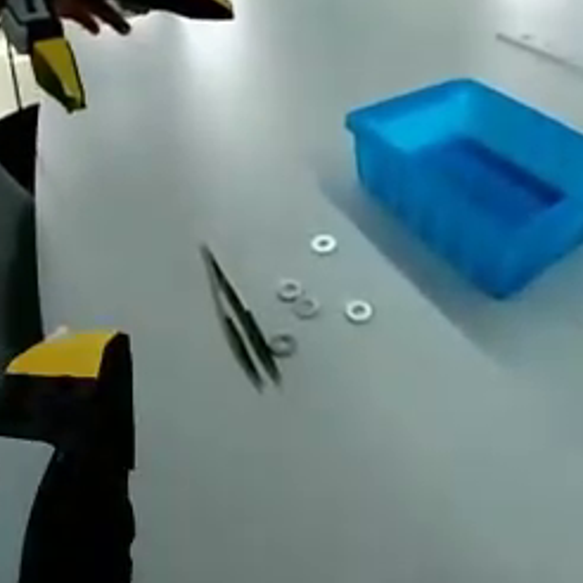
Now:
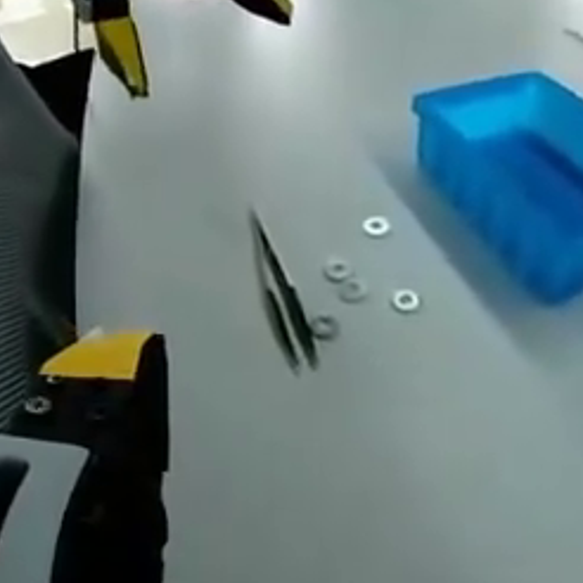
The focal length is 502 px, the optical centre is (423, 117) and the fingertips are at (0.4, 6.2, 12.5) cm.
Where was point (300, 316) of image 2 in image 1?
[259, 338]
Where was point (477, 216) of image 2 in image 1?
[420, 223]
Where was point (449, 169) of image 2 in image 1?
[388, 181]
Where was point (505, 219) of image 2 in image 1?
[448, 222]
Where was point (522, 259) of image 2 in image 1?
[467, 258]
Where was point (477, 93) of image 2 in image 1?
[410, 105]
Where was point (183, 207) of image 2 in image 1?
[138, 246]
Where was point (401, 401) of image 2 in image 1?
[363, 406]
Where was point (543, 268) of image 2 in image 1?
[489, 265]
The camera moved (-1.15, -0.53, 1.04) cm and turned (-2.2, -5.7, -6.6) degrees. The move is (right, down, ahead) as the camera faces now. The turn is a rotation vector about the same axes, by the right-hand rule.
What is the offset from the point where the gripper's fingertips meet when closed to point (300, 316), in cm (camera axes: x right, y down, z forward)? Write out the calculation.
Match in image 1: (259, 338)
Lens distortion: too large to triangulate
Estimated depth ≈ 24.3 cm
Right of the camera ≈ -6.4 cm
Down from the camera ≈ 10.4 cm
From the fingertips = (right, down, depth) - fingertips = (-6.4, 10.4, 24.3) - (0.4, 6.2, 12.5) = (-6.8, 4.2, 11.8) cm
Between the fingers? no
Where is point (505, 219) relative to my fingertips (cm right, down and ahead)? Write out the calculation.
Match in image 1: (448, 222)
Lens distortion: too large to triangulate
Estimated depth ≈ 27.7 cm
Right of the camera ≈ 4.7 cm
Down from the camera ≈ 5.7 cm
From the fingertips = (right, down, depth) - fingertips = (4.7, 5.7, 27.7) - (0.4, 6.2, 12.5) = (4.3, -0.5, 15.2) cm
Between the fingers? no
